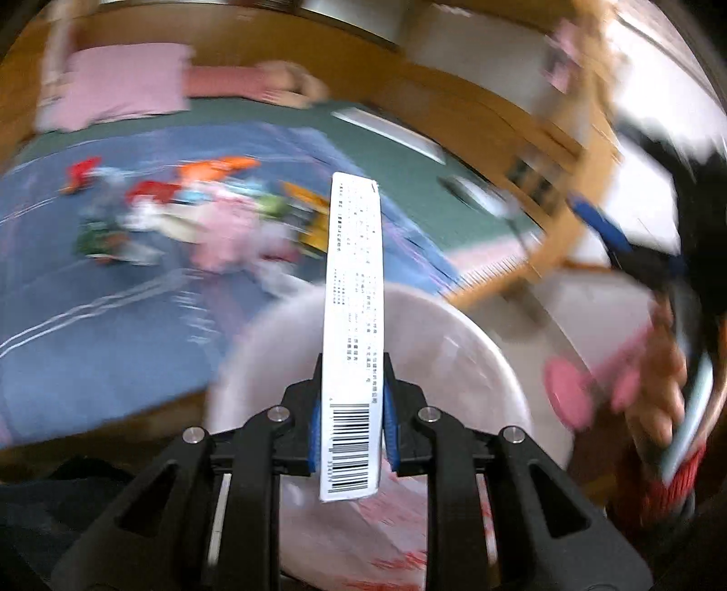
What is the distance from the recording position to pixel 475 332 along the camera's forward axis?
10.98 inches

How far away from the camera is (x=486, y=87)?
1108 mm

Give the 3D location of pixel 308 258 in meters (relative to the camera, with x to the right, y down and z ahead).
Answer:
(-0.062, -0.047, 0.385)

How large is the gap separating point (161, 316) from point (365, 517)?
12.05 inches

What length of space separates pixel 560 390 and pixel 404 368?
107.1 cm

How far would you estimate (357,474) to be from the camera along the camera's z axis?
0.085m

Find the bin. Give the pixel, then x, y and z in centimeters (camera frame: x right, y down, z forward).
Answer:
[455,346], at (11.5, 6.0, 29.4)

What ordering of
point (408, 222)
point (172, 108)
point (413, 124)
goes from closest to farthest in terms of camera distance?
point (408, 222) < point (172, 108) < point (413, 124)

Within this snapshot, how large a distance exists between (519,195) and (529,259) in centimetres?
56.2

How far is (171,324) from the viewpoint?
9.73 inches

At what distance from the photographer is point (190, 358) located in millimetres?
236

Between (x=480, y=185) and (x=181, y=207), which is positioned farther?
(x=480, y=185)

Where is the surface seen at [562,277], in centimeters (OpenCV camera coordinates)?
(106.5, -7.5, 111.9)

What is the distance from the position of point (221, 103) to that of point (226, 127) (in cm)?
32.3

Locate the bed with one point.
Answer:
(114, 409)

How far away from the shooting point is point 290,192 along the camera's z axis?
0.347m

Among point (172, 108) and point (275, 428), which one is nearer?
point (275, 428)

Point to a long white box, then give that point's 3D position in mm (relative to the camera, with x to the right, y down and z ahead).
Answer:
(352, 291), at (0, 0, 100)

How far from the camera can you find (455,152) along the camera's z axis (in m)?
1.329

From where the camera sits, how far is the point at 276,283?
1.002 feet
